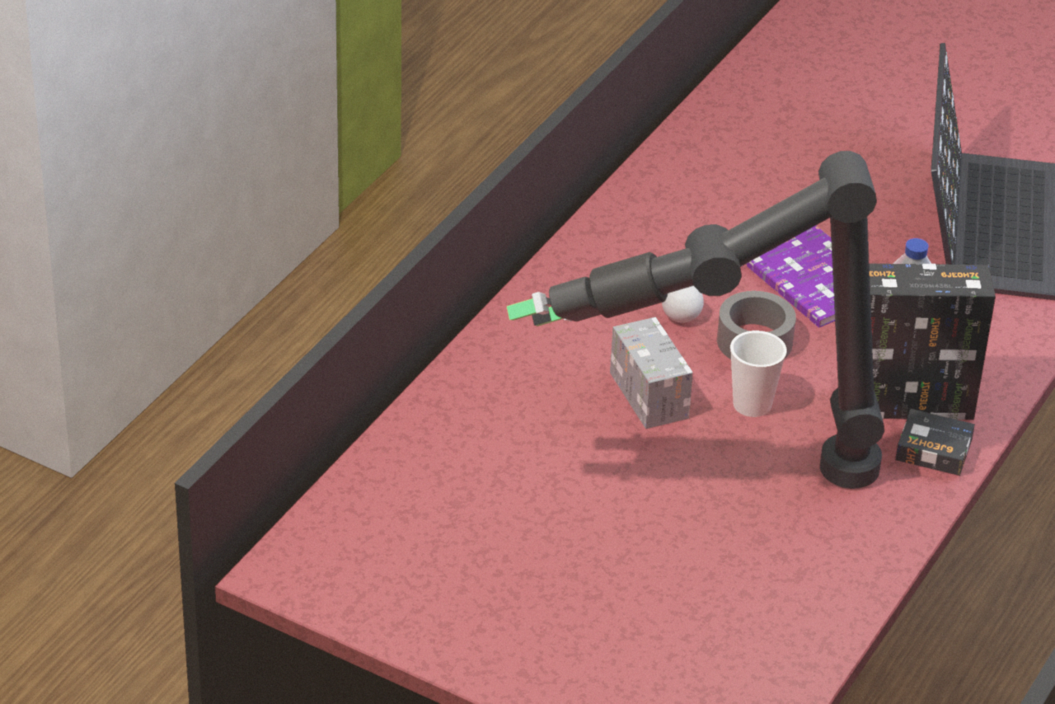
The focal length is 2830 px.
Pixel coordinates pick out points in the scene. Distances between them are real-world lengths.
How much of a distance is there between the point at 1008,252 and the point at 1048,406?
1.181 m

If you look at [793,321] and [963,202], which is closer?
[793,321]

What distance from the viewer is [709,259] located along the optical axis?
330.1 centimetres

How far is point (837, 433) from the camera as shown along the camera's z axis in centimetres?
359.9

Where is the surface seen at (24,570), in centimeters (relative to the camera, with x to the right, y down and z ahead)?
(-83.7, 36.4, 471.1)

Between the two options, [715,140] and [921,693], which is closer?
[715,140]

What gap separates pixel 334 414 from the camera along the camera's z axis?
11.927 feet

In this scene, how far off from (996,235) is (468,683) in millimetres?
1148

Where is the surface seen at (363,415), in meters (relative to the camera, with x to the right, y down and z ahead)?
(-0.215, 0.084, 3.718)

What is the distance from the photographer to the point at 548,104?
19.030 ft

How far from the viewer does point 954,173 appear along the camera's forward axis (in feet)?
13.275

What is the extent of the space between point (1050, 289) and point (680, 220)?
53.0cm

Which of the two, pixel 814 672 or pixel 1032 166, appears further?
pixel 1032 166

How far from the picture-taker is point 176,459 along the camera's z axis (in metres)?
4.934

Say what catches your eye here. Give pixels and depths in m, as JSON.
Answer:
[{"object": "box", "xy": [935, 442], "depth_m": 3.650}]

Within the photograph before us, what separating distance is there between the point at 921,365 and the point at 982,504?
1297mm

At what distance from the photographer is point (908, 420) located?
12.077ft

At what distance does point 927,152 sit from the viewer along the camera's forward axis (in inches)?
165.00
